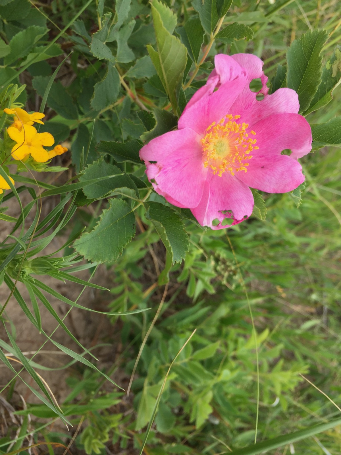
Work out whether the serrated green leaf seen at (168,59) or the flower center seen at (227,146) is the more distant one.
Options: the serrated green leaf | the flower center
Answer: the flower center
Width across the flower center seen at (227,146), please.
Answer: 1.9 cm
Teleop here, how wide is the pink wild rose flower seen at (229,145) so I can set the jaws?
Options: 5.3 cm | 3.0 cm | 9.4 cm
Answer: 5.3 cm
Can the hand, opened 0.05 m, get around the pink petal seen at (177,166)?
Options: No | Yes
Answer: Yes
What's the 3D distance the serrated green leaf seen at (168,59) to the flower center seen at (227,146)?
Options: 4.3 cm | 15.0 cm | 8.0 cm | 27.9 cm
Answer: 4.3 cm
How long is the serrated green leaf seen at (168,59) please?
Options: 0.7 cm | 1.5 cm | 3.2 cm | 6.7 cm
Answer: 3.2 cm
